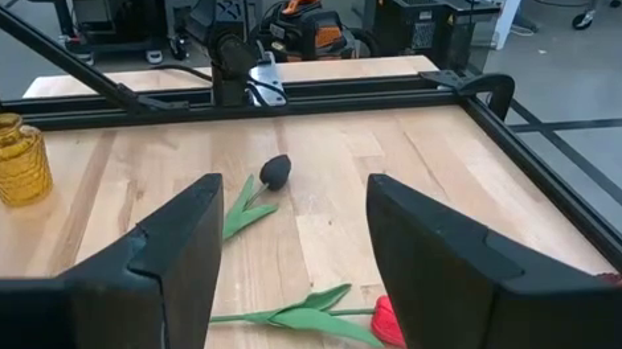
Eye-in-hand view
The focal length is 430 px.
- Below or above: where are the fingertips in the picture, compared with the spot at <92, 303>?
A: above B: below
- A: above
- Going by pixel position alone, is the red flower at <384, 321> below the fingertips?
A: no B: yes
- B: yes
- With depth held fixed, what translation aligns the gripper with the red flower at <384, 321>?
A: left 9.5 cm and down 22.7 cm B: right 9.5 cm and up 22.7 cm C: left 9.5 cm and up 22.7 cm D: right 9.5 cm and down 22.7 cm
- D: right 9.5 cm and down 22.7 cm
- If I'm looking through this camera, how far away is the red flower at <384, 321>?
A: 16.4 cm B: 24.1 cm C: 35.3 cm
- C: 35.3 cm
